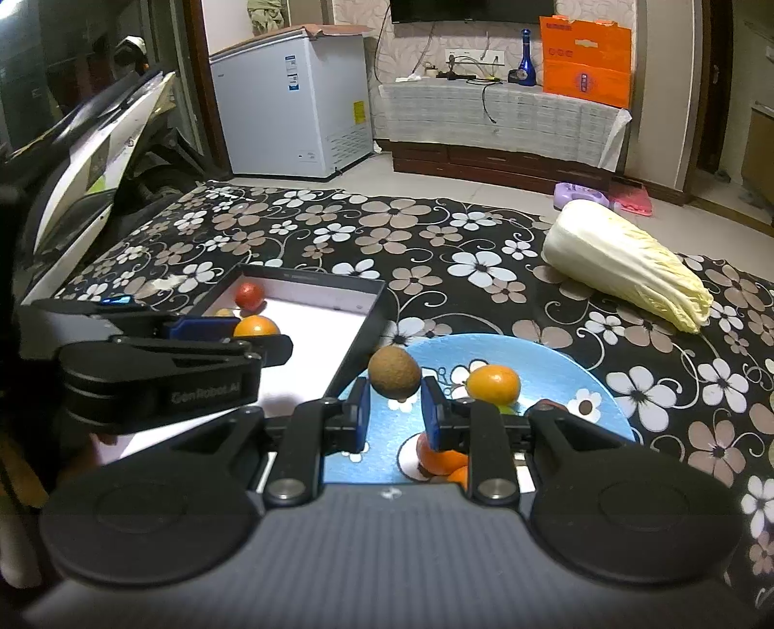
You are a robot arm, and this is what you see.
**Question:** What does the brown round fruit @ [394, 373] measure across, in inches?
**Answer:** To fit around the brown round fruit @ [394, 373], the fingers should spread 1.0 inches.

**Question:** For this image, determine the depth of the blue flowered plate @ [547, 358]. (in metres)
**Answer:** The estimated depth of the blue flowered plate @ [547, 358] from the camera is 0.248 metres.

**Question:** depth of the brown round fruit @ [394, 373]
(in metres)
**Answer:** In camera coordinates, the brown round fruit @ [394, 373] has a depth of 0.146 metres.

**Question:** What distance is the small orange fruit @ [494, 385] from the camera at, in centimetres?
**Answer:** The small orange fruit @ [494, 385] is at a depth of 23.4 centimetres.

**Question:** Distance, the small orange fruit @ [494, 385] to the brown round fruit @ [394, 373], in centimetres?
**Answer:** The actual distance between the small orange fruit @ [494, 385] and the brown round fruit @ [394, 373] is close to 11.5 centimetres.

